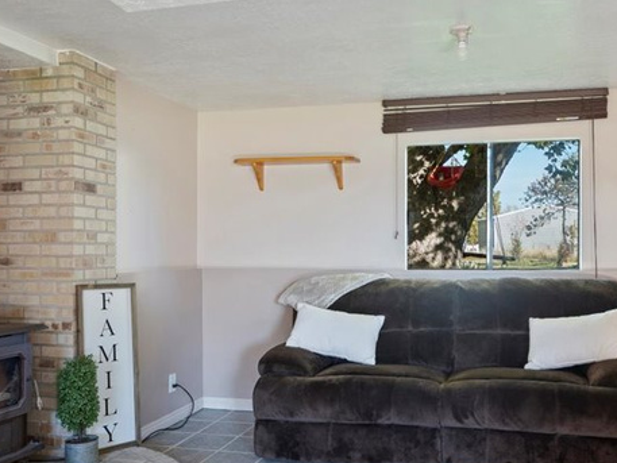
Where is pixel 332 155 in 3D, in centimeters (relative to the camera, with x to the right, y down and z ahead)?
(20, -56, 472)

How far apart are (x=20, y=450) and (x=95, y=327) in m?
0.75

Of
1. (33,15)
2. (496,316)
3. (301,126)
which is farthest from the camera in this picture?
(301,126)

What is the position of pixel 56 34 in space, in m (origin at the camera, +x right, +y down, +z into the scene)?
(-1.32, -1.04, 3.46)

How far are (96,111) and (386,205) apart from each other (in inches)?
82.0

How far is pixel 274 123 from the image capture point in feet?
16.4

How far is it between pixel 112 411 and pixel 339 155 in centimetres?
230

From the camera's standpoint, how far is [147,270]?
4440mm

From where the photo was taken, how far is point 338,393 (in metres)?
3.57

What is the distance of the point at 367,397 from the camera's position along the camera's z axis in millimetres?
3526

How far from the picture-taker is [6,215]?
3824mm

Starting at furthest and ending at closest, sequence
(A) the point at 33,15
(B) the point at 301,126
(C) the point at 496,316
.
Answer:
(B) the point at 301,126 > (C) the point at 496,316 > (A) the point at 33,15

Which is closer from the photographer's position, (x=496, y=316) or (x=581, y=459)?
(x=581, y=459)

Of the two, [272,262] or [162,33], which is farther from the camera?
[272,262]

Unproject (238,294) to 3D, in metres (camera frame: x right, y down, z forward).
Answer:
(-0.53, 0.50, 4.97)

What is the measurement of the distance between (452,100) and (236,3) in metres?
2.10

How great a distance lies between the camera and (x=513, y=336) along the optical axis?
3944 mm

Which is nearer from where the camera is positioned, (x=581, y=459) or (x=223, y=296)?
(x=581, y=459)

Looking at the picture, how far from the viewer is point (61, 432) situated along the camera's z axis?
12.0 ft

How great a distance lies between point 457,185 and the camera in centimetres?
457

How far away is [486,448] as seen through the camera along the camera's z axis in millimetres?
3371

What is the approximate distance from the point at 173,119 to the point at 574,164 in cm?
294

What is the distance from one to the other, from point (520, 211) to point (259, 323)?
2135 mm
